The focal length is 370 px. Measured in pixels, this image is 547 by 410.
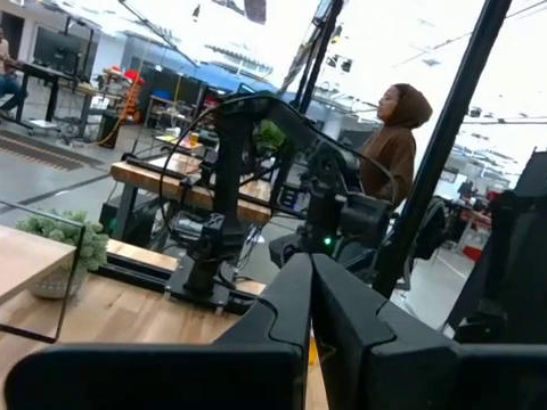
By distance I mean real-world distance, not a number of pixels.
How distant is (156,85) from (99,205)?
2.200m

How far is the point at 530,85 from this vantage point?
13.371 ft

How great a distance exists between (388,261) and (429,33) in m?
4.252

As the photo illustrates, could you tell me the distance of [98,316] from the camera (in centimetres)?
61.1

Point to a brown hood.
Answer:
[394, 130]

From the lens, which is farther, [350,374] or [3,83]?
[3,83]

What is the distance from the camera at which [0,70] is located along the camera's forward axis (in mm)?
4569

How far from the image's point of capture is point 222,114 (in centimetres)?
69.9

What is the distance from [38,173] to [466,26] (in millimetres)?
4677

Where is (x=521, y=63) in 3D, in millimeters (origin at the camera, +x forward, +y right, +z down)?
(3802, 2618, -1498)

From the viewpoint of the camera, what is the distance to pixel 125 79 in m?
4.887

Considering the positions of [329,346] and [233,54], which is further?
[233,54]

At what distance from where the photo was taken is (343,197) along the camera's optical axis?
64.2 centimetres

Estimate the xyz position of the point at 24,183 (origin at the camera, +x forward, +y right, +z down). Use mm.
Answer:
(3354, -2243, -189)

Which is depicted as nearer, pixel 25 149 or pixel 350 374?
pixel 350 374

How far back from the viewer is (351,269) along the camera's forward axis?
2.429 ft

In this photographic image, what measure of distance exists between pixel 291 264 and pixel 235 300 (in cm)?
70.2

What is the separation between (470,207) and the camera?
4.578 meters
